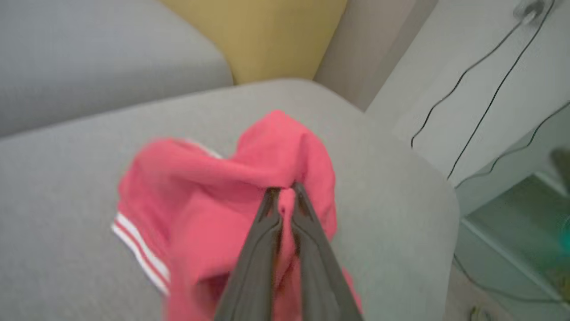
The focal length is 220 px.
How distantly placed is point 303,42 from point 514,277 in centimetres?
108.5

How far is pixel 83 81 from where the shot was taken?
0.377 m

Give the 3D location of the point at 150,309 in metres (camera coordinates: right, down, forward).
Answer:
(-0.102, 0.107, 0.160)

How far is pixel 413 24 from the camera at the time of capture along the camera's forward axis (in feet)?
2.183

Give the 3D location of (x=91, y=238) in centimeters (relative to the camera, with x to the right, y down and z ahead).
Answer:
(-16.6, 5.9, 18.0)

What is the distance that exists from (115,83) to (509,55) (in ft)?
3.403

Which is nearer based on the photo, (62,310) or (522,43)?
(62,310)

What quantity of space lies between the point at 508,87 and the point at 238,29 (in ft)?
2.812

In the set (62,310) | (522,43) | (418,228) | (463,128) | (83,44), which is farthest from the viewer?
(463,128)

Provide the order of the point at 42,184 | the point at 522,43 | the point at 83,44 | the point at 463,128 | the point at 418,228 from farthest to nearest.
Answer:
the point at 463,128 > the point at 522,43 > the point at 83,44 > the point at 418,228 > the point at 42,184

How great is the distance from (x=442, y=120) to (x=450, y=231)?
61.8 centimetres

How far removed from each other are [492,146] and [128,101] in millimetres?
1105

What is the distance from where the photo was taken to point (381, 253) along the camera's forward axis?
0.285 meters

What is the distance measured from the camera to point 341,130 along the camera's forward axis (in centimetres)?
47.7

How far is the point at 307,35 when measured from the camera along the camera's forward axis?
2.048 feet

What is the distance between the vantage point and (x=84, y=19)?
0.482 meters

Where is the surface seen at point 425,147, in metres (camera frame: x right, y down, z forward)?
(0.593, -0.095, 0.902)

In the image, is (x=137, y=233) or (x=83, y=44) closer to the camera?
(x=137, y=233)

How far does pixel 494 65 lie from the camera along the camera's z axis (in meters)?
0.663

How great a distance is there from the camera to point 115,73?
1.363 feet

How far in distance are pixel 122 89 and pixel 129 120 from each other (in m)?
0.178

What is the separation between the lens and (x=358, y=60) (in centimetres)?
71.6

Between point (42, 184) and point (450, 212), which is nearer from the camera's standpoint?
point (42, 184)
